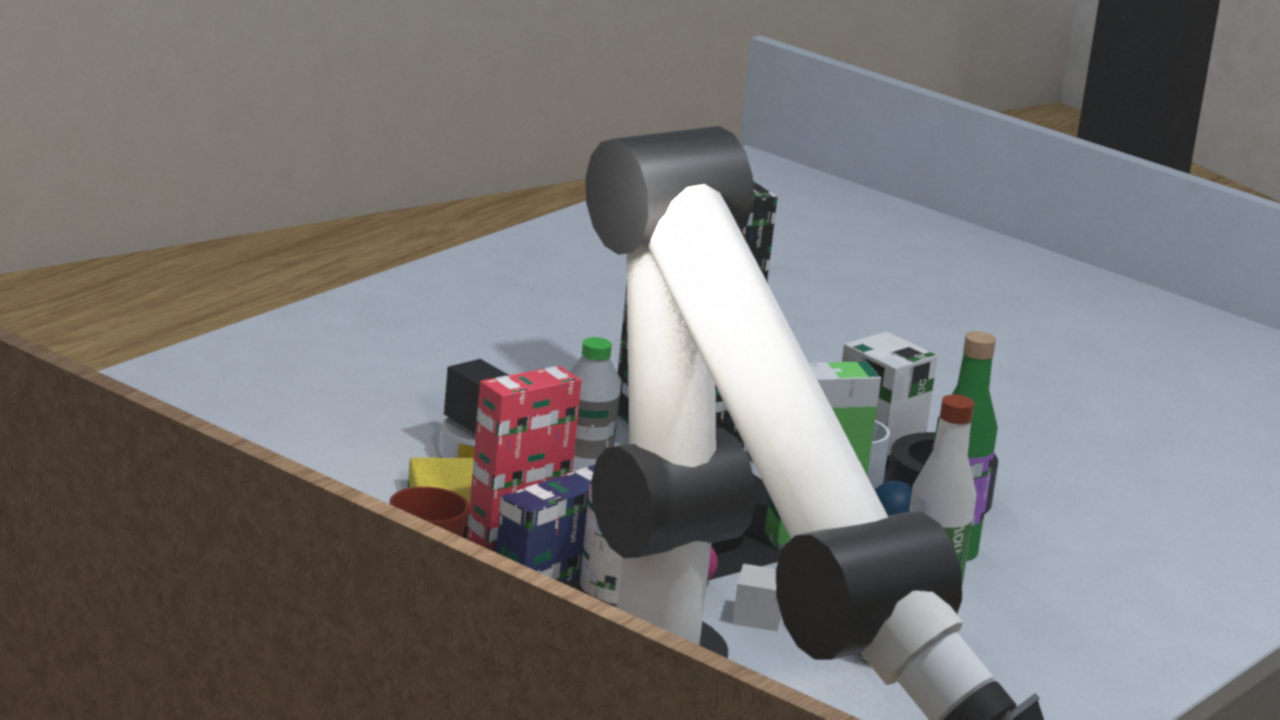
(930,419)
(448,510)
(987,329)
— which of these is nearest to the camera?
(448,510)

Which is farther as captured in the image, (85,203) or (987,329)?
(85,203)

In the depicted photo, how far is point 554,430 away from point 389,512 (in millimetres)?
406

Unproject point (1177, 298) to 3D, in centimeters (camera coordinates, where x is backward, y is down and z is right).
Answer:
(-391.7, -7.5, 65.6)

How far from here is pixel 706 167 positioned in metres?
2.748

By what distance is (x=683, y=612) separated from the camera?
9.370 ft

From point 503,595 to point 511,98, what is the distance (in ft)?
12.123

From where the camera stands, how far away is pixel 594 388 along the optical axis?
3263 mm

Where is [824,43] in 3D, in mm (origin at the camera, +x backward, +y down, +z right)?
(-6690, -659, 384)

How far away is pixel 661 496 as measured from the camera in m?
2.780

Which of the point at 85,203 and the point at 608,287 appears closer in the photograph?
the point at 608,287

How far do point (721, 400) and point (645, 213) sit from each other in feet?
1.894

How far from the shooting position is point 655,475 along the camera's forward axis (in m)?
2.783

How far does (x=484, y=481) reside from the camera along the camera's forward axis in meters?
3.059

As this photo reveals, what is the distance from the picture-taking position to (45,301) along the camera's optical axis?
559.7cm

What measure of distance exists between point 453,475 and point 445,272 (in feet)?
2.011

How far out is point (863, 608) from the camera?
246.5 cm
